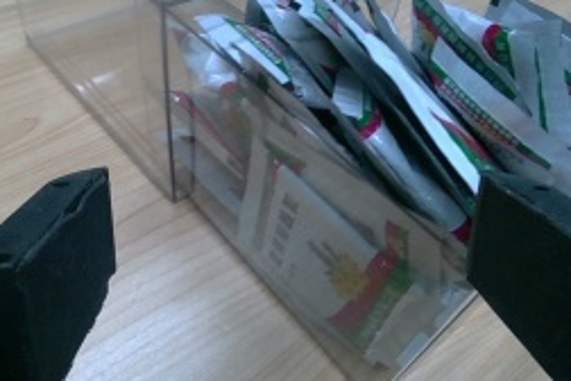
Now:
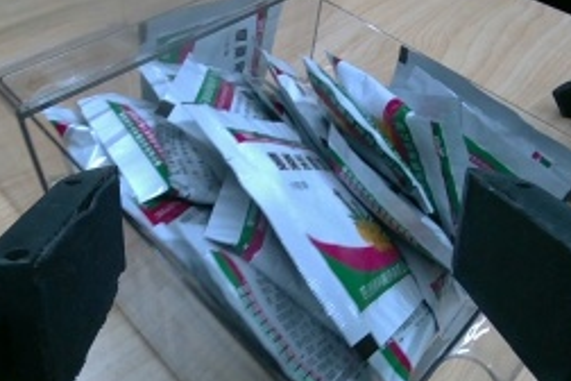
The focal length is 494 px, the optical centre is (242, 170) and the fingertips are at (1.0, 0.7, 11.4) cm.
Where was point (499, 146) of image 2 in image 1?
out of view
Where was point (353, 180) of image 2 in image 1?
[455, 90]
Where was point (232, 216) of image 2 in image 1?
[353, 97]
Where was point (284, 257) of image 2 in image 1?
[400, 137]
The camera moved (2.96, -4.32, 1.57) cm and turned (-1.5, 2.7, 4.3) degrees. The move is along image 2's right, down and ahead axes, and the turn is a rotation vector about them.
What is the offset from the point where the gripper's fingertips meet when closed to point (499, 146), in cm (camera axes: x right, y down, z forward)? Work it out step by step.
In image 1: out of view, so can't triangulate
Depth by eye ≈ 17.4 cm
Right of the camera = (x - centre x) × depth / focal length = (499 - 242) × 17.4 / 494 = 9.1 cm
Down from the camera = (y - centre y) × depth / focal length = (146 - 170) × 17.4 / 494 = -0.8 cm
Offset = (right, down, depth) - fingertips = (9.1, -0.8, 17.4) - (1.0, 0.7, 11.4) = (8.1, -1.5, 6.0) cm
Between the fingers? no
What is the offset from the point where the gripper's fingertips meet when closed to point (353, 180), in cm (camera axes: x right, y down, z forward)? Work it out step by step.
In image 1: (455, 90)
Lens distortion: small
Corrected for the turn = (455, 90) rotated by (1.5, -2.7, -4.3) degrees = (422, 64)
Disparity in y = 64 - 180 = -116 px
Pixels from centre = 64 - 170 = -106 px
Depth = (focal length × move down - pixels from centre × move ahead) / disparity = (494 × (-4.32) - (-106) × 1.57) / (-116) = (-2134.08 - (-166.42)) / (-116) = -1967.66 / (-116) = 17.0 cm
Right of the camera = (x - centre x) × depth / focal length = (353 - 242) × 17.0 / 494 = 3.8 cm
Down from the camera = (y - centre y) × depth / focal length = (180 - 170) × 17.0 / 494 = 0.3 cm
Offset = (right, down, depth) - fingertips = (3.8, 0.3, 17.0) - (1.0, 0.7, 11.4) = (2.8, -0.4, 5.6) cm
Between the fingers? no
